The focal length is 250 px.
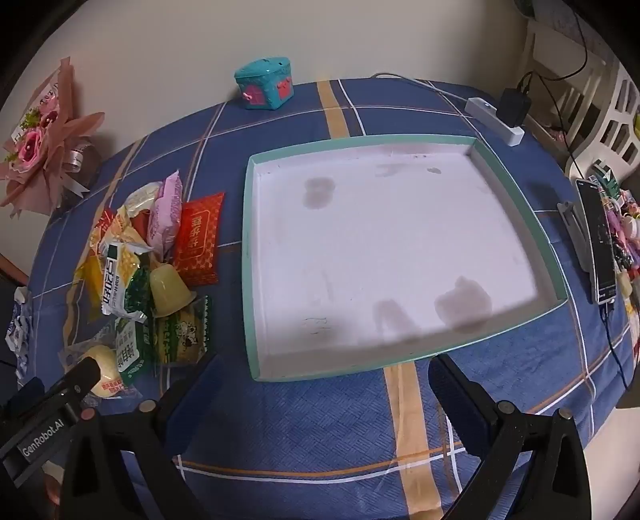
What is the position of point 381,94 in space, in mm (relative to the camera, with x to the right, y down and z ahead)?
(100, -329, 332)

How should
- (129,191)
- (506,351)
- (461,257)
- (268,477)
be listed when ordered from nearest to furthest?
(268,477) < (506,351) < (461,257) < (129,191)

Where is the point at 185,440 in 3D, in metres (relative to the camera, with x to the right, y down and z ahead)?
(-0.047, 0.054, 0.061)

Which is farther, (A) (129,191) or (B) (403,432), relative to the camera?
(A) (129,191)

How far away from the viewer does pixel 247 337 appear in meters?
0.164

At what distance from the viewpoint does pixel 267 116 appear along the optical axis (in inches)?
12.69

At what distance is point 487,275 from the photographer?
7.57 inches

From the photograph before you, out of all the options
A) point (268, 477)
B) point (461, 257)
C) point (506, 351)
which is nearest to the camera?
point (268, 477)

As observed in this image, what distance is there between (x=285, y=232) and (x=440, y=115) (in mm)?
328

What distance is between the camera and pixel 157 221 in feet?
0.658

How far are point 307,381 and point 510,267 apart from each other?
218 millimetres

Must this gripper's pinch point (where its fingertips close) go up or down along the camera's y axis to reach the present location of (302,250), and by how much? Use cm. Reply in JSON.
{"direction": "up", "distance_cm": 6.4}

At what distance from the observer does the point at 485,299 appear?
0.606ft

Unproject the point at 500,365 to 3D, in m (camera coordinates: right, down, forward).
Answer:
(0.150, 0.072, 0.161)

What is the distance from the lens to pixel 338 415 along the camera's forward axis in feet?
0.529

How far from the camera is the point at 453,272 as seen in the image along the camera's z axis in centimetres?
19.7

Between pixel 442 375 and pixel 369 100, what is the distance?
1.351ft

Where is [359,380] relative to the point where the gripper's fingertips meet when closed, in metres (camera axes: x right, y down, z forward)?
(0.025, 0.037, 0.042)

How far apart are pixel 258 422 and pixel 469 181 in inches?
12.93

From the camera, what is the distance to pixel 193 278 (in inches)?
8.26

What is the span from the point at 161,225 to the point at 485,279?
312 millimetres

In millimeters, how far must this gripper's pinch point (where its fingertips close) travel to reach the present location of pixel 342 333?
57

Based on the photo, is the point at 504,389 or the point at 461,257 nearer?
the point at 504,389

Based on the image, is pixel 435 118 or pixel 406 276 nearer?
pixel 406 276

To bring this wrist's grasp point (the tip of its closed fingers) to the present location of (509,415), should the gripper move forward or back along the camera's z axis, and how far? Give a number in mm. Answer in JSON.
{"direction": "back", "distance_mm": 77}

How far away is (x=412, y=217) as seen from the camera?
22.2cm

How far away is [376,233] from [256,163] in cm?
15.1
